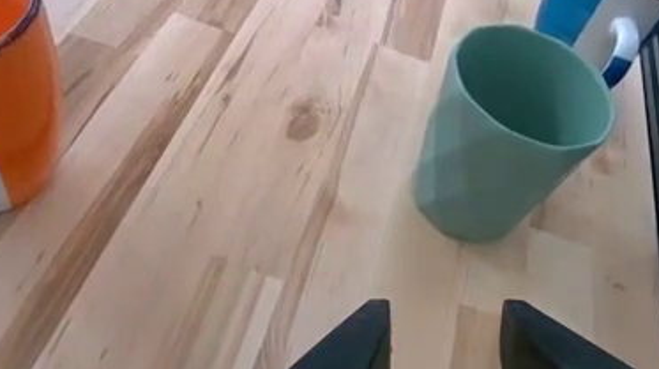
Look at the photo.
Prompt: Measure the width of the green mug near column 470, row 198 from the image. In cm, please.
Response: 8 cm.

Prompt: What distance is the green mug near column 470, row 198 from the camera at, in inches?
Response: 12 in.

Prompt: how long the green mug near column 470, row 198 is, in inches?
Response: 5 in.

